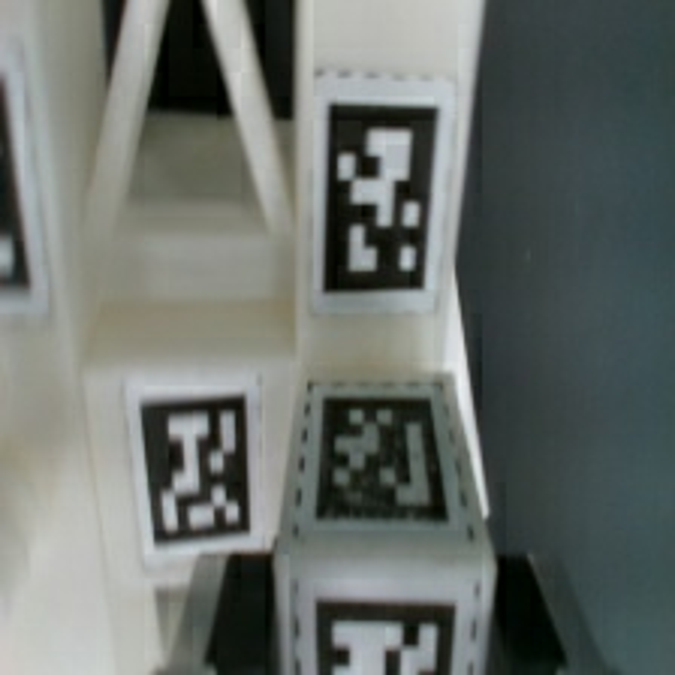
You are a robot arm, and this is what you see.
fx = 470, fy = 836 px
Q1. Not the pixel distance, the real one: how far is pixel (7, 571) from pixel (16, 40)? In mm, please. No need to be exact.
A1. 50 mm

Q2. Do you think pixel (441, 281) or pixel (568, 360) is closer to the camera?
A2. pixel (441, 281)

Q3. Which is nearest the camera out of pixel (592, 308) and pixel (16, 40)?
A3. pixel (16, 40)

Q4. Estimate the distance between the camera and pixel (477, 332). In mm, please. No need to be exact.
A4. 213 mm

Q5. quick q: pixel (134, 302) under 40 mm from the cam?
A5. no

